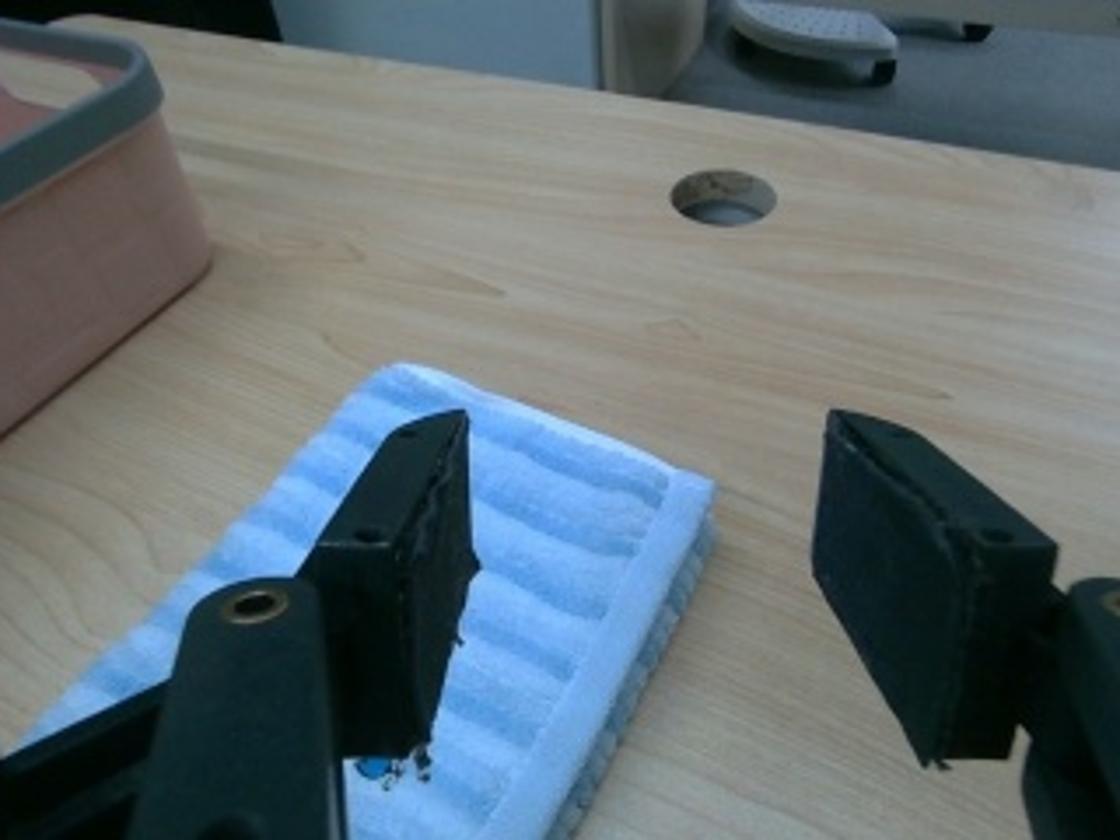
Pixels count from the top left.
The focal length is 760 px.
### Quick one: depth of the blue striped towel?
8.1in.

